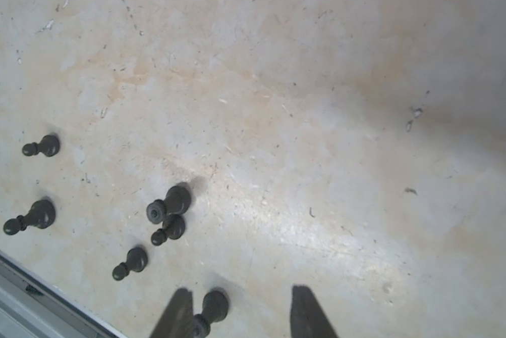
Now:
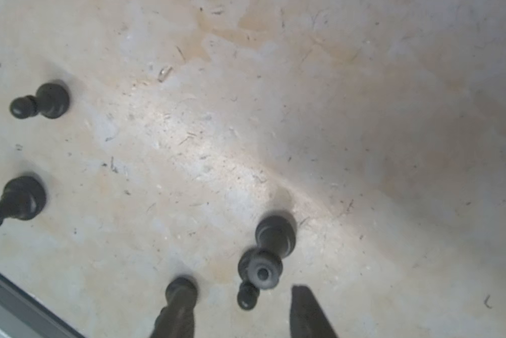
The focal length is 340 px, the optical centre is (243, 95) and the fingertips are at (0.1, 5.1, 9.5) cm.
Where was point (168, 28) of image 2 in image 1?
[101, 85]
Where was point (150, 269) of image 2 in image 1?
[118, 246]
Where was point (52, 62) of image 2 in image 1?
[48, 122]
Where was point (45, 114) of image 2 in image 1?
[44, 153]
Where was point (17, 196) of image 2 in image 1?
[37, 212]
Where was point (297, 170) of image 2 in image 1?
[182, 152]
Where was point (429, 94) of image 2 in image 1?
[236, 83]
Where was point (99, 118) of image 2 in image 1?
[75, 150]
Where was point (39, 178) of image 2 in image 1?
[50, 199]
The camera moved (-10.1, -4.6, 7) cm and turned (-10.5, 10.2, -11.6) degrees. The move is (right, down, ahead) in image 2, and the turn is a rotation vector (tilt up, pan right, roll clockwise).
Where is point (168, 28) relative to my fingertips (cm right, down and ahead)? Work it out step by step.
In image 1: (101, 85)
Lens distortion: small
Without the rotation = (101, 85) rotated by (10.5, -10.2, 11.6) degrees = (30, -22)
Shift in x = 30 - 168 = -138 px
Pixels from centre = 30 - 243 = -213 px
Depth = (focal length * move right - pixels from centre * move ahead) / shift = (340 * (-10.1) - (-213) * 7) / (-138) = (-3434 - (-1491)) / (-138) = -1943 / (-138) = 14.1 cm
Right of the camera: about -3.1 cm
Down from the camera: about -2.6 cm
From the fingertips = (right, down, depth) - fingertips = (-3.1, -2.6, 14.1) - (0.1, 5.1, 9.5) = (-3.2, -7.7, 4.6) cm
Between the fingers? no
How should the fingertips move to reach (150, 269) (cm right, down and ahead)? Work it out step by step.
In image 1: (118, 246)
Lens distortion: small
Without the rotation = (118, 246) rotated by (10.5, -10.2, 11.6) degrees = (30, 152)
Shift in x = 30 - 150 = -120 px
Pixels from centre = 30 - 243 = -213 px
Depth = (focal length * move right - pixels from centre * move ahead) / shift = (340 * (-10.1) - (-213) * 7) / (-120) = (-3434 - (-1491)) / (-120) = -1943 / (-120) = 16.2 cm
Right of the camera: about -4.5 cm
Down from the camera: about 7.7 cm
From the fingertips = (right, down, depth) - fingertips = (-4.5, 7.7, 16.2) - (0.1, 5.1, 9.5) = (-4.6, 2.6, 6.7) cm
Between the fingers? no
